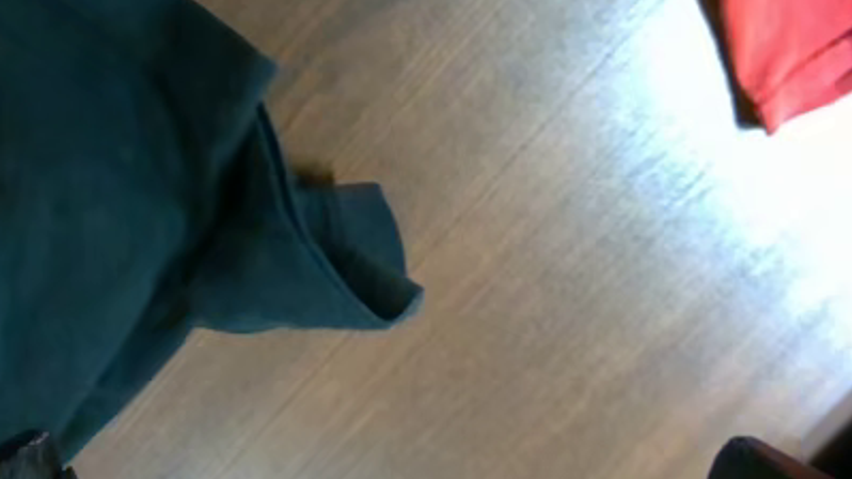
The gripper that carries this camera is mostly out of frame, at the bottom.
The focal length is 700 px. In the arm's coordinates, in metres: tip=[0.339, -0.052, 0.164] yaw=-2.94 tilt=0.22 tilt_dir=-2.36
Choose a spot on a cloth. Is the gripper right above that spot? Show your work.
Cloth: at (9, 204)
Where the gripper would land: (324, 250)
Offset right in the image ≈ -0.086 m
Offset up in the image ≈ 0.005 m
Image right, in the arm's axes = (cos(yaw), sin(yaw)) = (cos(-2.94), sin(-2.94)) = (-0.980, -0.200)
Image up, in the arm's axes = (-sin(yaw), cos(yaw)) = (0.200, -0.980)
Move = offset right × image right + offset up × image up = -0.086 × (-0.980, -0.200) + 0.005 × (0.200, -0.980) = (0.085, 0.012) m
Goal = tip + move = (0.339, -0.052) + (0.085, 0.012) = (0.424, -0.040) m
Distance to move = √(0.085² + 0.012²) = 0.086 m
Lined up (within 0.02 m)? 0.086 ≥ 0.02, so no
